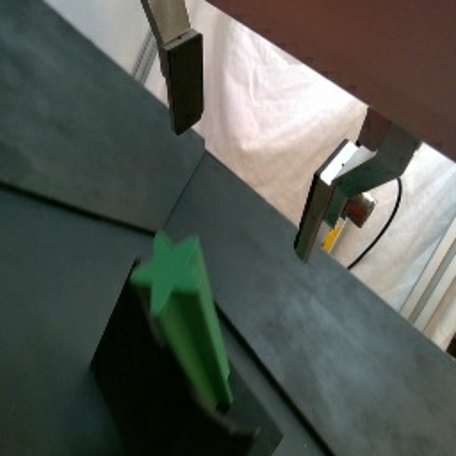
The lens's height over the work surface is 152mm.
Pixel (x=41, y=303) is 0mm above the work surface.
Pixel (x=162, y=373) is 49mm above the work surface.
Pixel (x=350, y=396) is 50mm above the work surface.
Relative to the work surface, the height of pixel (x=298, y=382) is 24mm.
